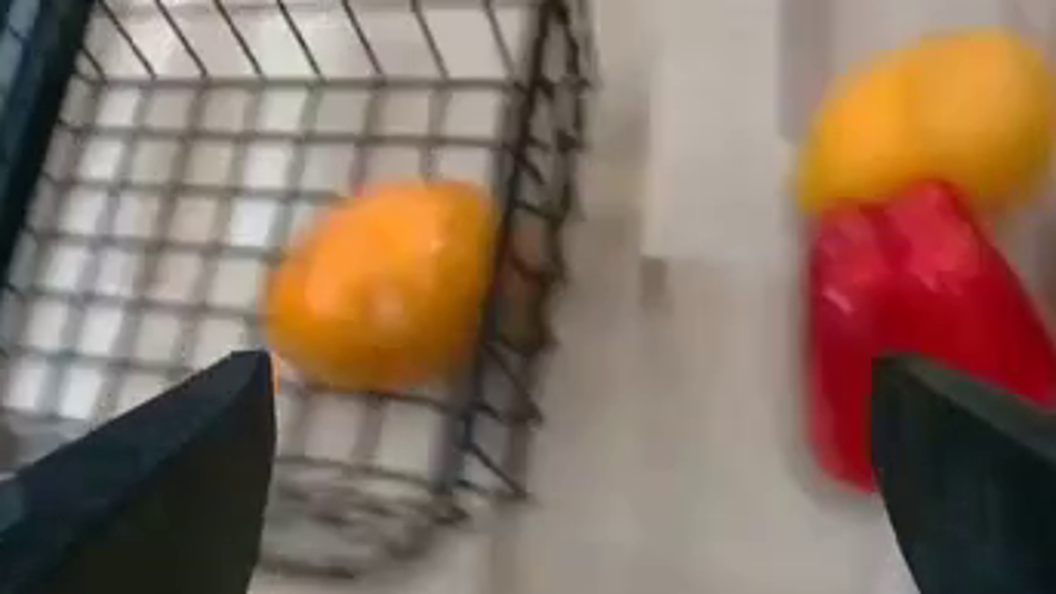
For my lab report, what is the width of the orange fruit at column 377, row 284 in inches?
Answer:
Approximately 2.8 inches.
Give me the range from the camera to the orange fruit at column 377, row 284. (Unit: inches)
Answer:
Approximately 11.9 inches.
